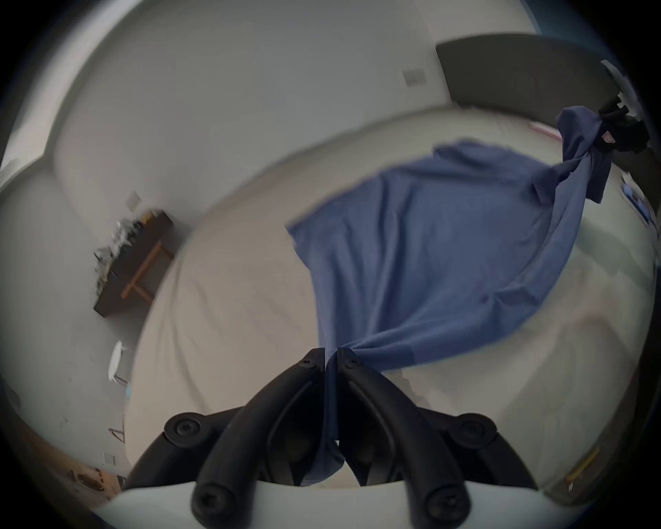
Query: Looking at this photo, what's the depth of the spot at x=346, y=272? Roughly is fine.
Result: The spot at x=346, y=272 has a depth from the camera of 10in.
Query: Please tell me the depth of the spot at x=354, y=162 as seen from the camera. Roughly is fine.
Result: Relative to the camera, the spot at x=354, y=162 sits at a depth of 25in.
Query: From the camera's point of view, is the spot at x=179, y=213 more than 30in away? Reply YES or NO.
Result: YES
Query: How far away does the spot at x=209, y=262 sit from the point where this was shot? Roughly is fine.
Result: The distance from the camera to the spot at x=209, y=262 is 22in.
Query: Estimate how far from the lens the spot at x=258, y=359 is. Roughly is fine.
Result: Measured from the camera, the spot at x=258, y=359 is 10in away.
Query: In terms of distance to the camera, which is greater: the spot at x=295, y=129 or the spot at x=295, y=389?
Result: Seen from the camera, of the spot at x=295, y=129 and the spot at x=295, y=389 the further one is the spot at x=295, y=129.
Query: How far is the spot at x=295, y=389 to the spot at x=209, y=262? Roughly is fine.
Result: A straight line from the spot at x=295, y=389 to the spot at x=209, y=262 would be 25in long.
